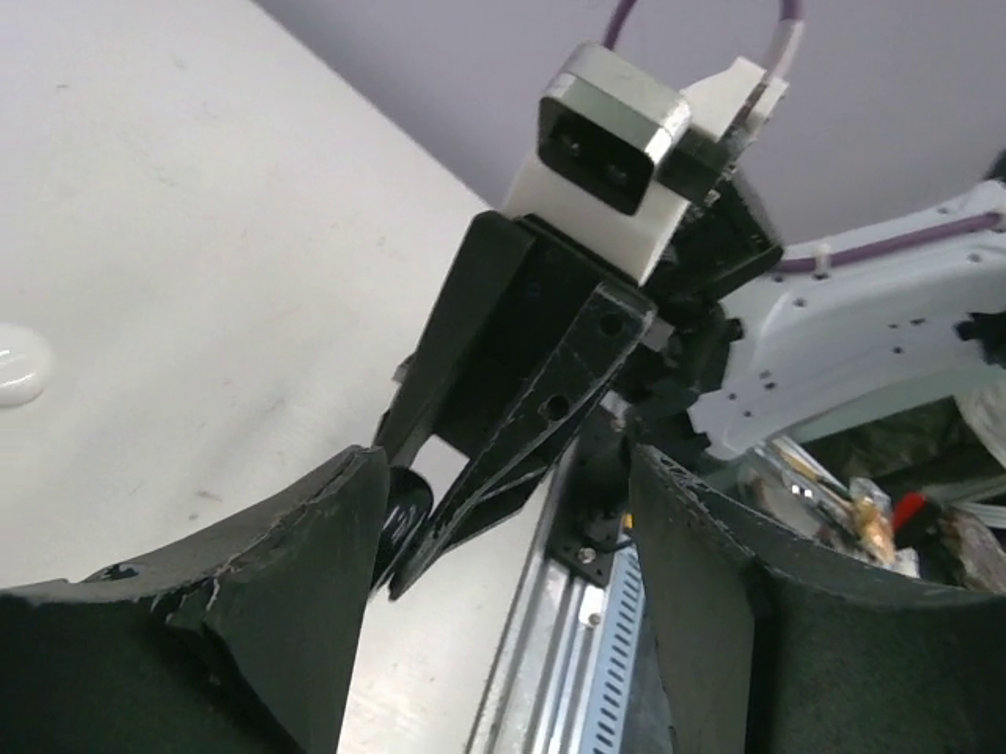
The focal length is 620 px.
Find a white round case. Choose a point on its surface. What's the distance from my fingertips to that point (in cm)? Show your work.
Where the fingertips would meet: pixel (504, 457), depth ≈ 14.9 cm
White round case: pixel (19, 366), depth ≈ 34.9 cm
Forward = object depth − fingertip depth = 34.9 − 14.9 = 20.0 cm
Right of the fingertips ≈ -27.7 cm
Down from the fingertips ≈ -2.7 cm
Straight-line distance = √(forward² + right² + down²) = √(20.0² + (-27.7)² + (-2.7)²) = 34.3 cm
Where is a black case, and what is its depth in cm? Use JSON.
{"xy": [404, 509], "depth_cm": 19.0}
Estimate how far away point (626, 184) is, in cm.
19.7
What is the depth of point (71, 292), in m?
0.403
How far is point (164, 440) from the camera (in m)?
0.392
